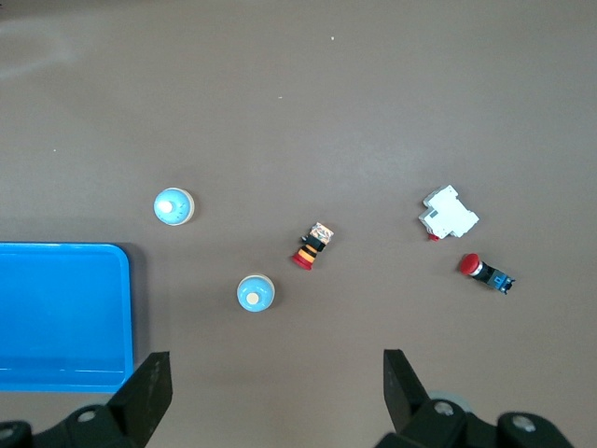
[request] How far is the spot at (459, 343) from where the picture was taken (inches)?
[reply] 24.4 inches
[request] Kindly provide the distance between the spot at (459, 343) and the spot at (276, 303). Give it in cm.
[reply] 32.3 centimetres
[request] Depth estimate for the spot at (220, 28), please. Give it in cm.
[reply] 59.6 centimetres
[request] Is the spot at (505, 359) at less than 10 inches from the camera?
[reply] No
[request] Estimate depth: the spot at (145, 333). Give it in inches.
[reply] 25.4 inches
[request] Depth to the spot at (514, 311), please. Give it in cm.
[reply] 60.9 centimetres
